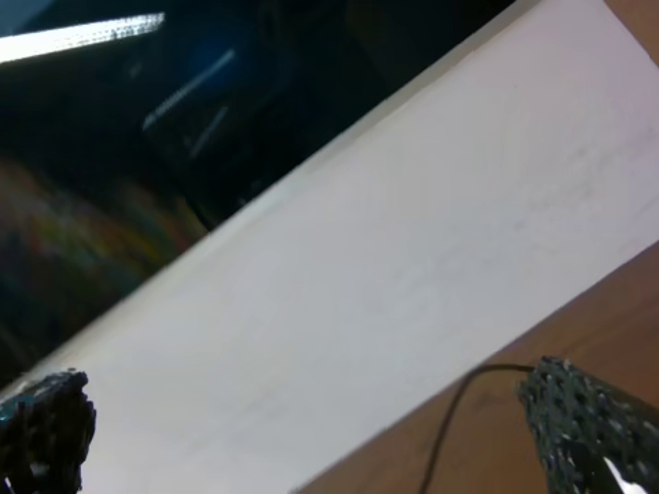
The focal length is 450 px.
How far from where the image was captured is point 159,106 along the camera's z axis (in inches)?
69.77

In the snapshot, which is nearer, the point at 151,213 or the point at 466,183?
the point at 466,183

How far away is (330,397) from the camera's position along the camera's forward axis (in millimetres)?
639

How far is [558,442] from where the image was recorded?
81 millimetres

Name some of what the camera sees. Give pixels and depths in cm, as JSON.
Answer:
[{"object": "white wall", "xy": [408, 261], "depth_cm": 62.5}]

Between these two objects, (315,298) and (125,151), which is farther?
(125,151)

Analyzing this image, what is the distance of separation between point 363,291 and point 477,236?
0.563 feet

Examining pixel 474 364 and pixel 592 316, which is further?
pixel 474 364

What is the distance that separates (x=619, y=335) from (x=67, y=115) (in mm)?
2091

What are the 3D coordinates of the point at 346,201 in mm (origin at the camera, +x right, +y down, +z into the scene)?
(22, -63, 619)

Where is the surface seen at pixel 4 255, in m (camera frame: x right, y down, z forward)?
(-1.471, 0.041, 1.892)

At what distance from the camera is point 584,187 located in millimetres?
619

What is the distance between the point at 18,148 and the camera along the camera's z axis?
6.146 feet

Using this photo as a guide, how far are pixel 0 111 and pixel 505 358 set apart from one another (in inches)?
89.15

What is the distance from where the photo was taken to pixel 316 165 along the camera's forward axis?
2.044 feet

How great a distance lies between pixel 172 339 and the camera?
2.073ft

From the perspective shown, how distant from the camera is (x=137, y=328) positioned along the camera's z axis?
2.070 feet

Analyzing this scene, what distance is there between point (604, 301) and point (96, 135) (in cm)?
192.0
